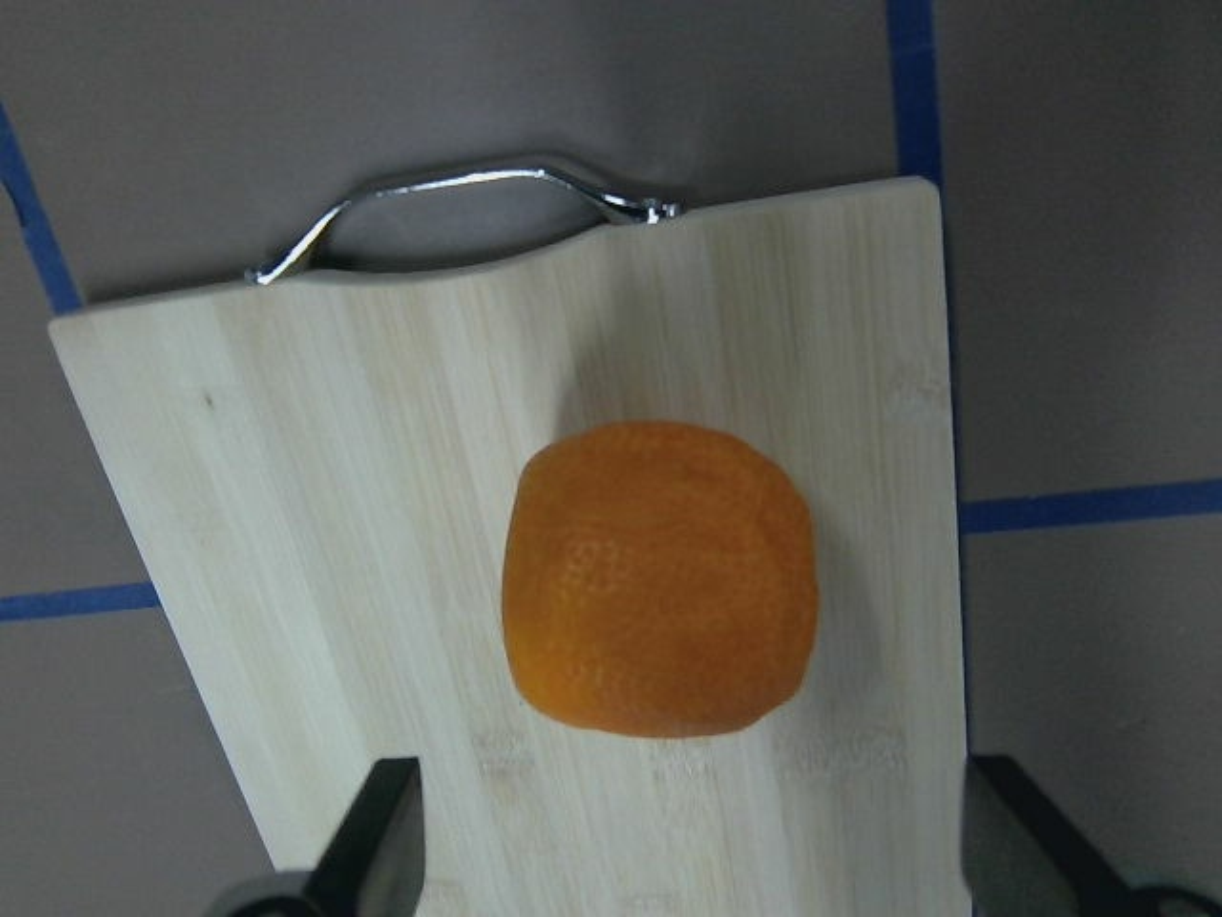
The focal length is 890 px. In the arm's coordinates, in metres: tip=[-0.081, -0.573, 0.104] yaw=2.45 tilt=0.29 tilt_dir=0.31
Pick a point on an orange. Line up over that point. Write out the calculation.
Orange: pixel (659, 597)
Where the gripper would land: (693, 716)
Gap right in the picture ≈ -0.008 m
Gap up in the picture ≈ 0.025 m
Picture right, in the arm's axes = (cos(yaw), sin(yaw)) = (cos(2.45), sin(2.45)) = (-0.770, 0.638)
Picture up, in the arm's axes = (-sin(yaw), cos(yaw)) = (-0.638, -0.770)
Move = gap right * picture right + gap up * picture up = -0.008 * (-0.770, 0.638) + 0.025 * (-0.638, -0.770) = (-0.010, -0.024) m
Goal = tip + move = (-0.081, -0.573) + (-0.010, -0.024) = (-0.091, -0.597) m
Length of the move = sqrt((-0.010)^2 + (-0.024)^2) = 0.026 m
Already lined up (within 0.02 m)? 0.026 >= 0.02, so no
